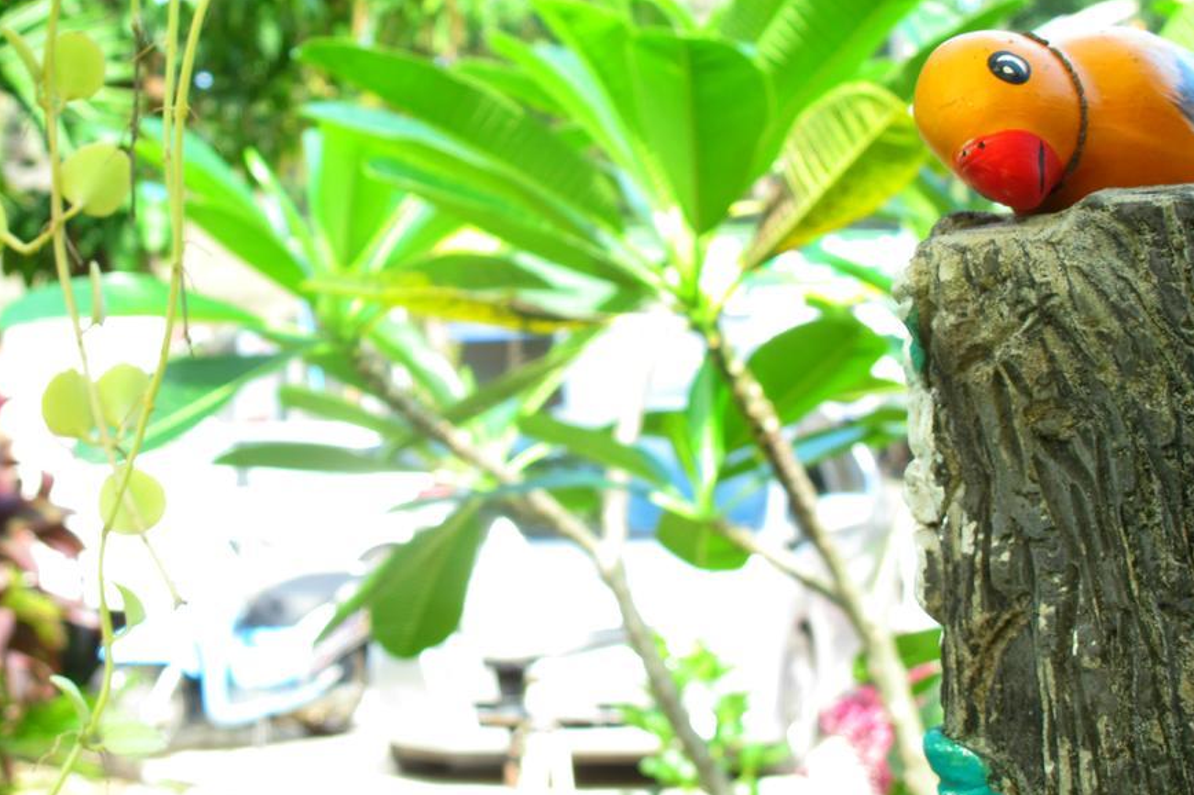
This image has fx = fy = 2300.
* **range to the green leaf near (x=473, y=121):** 1.85 m
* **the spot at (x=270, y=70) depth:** 4.93 m
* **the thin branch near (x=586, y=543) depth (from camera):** 2.12 m
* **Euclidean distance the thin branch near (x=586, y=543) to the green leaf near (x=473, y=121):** 0.47 m
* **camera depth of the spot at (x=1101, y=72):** 1.29 m
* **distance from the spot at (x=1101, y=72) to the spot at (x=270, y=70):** 3.78 m
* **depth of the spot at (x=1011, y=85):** 1.27 m
